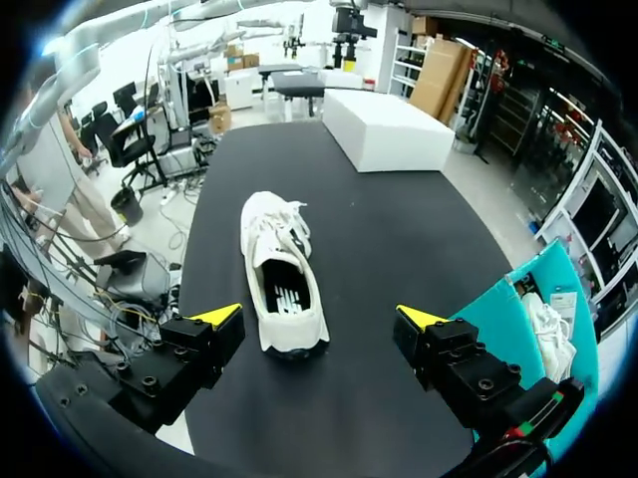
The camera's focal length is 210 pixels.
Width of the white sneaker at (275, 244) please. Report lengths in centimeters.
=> about 7.4 cm
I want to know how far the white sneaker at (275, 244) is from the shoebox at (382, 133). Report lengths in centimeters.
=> about 37.3 cm
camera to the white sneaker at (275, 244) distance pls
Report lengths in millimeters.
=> about 252 mm
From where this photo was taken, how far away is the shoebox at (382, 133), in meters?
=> about 0.443 m
